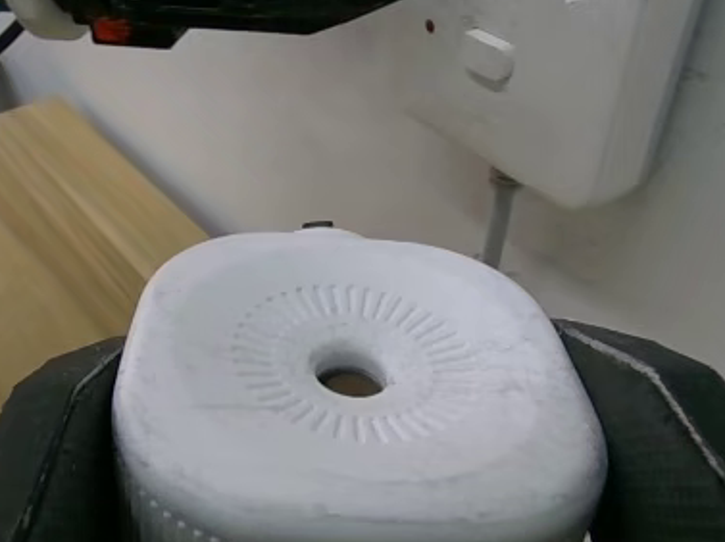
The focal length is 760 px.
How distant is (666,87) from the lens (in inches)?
7.59

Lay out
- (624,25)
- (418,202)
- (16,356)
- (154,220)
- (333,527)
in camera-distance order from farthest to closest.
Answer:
(154,220), (16,356), (418,202), (624,25), (333,527)

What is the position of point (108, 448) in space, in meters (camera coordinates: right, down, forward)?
(-0.028, 0.020, 0.081)

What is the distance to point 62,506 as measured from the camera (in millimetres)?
65

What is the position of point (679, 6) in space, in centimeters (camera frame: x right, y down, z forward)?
(7.2, -6.0, 17.8)

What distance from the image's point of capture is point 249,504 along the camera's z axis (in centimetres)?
6.8

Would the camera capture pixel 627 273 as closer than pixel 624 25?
No

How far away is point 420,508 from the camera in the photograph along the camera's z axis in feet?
0.228

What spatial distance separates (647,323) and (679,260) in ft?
0.090

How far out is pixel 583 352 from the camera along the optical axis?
9.5 centimetres

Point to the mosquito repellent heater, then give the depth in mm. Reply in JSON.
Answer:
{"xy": [356, 429], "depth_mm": 79}

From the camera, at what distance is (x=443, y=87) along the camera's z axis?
24.6 cm

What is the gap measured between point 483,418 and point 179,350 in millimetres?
35

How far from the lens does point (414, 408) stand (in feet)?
0.269

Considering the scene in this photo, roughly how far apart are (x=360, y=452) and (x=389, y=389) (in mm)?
13

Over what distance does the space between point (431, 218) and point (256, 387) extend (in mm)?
234

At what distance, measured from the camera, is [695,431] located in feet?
0.239

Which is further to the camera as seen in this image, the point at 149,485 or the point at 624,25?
the point at 624,25
